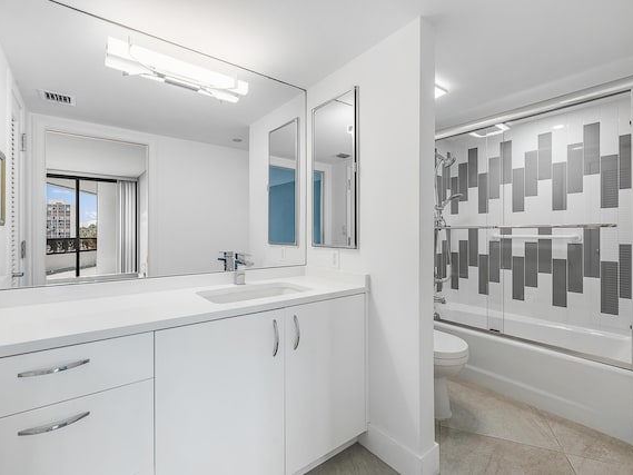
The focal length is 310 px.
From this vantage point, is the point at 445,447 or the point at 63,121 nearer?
the point at 63,121

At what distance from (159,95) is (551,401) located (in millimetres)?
3072

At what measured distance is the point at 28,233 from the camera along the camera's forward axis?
1.31m

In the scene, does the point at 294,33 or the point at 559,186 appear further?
the point at 559,186

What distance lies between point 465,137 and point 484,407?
2486 mm

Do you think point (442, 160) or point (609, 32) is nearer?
point (609, 32)

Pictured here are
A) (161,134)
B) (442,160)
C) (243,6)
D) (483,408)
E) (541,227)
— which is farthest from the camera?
(442,160)

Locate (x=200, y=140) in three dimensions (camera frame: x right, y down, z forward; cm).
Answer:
(-67, -57, 178)

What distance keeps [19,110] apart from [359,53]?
167cm

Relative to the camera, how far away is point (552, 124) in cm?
271

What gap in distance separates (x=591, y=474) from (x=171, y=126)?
280cm

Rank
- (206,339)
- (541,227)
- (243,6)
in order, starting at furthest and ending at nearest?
(541,227) → (243,6) → (206,339)

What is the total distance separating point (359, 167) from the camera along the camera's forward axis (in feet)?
5.96

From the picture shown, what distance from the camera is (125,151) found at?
1516 mm

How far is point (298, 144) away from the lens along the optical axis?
7.19ft

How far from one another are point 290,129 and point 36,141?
4.52ft

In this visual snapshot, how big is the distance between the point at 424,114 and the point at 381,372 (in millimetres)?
1373

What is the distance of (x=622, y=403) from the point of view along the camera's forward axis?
179 centimetres

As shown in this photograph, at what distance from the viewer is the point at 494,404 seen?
7.07 feet

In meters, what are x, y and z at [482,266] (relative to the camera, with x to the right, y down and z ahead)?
(1.74, 0.30, 3.21)

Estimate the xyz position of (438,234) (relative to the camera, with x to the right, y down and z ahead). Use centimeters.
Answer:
(128, -4, 319)

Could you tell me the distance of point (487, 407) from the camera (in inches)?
83.1

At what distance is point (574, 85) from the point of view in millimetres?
2136
